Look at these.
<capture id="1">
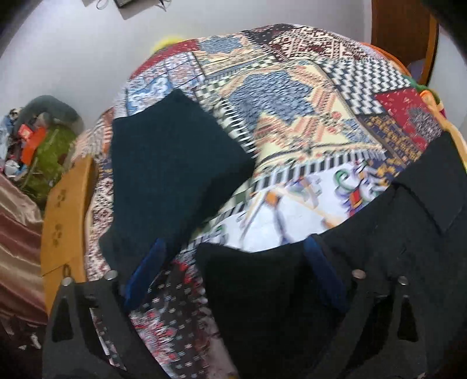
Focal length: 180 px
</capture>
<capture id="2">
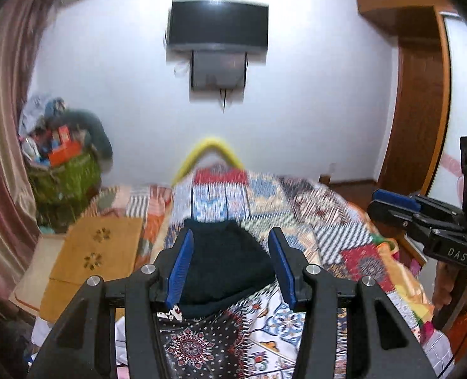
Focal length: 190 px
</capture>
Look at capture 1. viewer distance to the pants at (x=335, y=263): 7.2 centimeters.
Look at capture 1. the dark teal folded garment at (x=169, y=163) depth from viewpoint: 23.1 centimeters.
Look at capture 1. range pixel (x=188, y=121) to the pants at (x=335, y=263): 28.0 centimeters.
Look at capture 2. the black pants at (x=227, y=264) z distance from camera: 51.0 centimeters.
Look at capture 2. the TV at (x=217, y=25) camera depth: 99.0 centimeters.
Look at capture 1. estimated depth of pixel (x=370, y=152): 14.0 centimeters.
